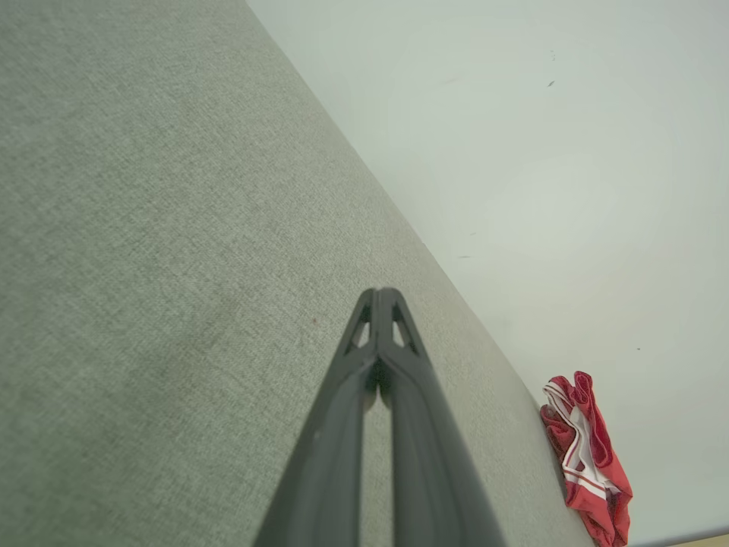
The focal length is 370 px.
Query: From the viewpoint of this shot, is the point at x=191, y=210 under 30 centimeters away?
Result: Yes
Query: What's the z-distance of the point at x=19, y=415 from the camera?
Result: Around 9.4 centimeters.
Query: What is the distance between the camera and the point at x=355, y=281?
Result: 23.8 centimeters or so.
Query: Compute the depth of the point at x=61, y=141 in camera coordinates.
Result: It's roughly 12.6 centimeters from the lens.
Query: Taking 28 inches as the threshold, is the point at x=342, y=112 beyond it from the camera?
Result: No
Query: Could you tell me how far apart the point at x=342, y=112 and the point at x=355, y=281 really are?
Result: roughly 37.2 centimeters
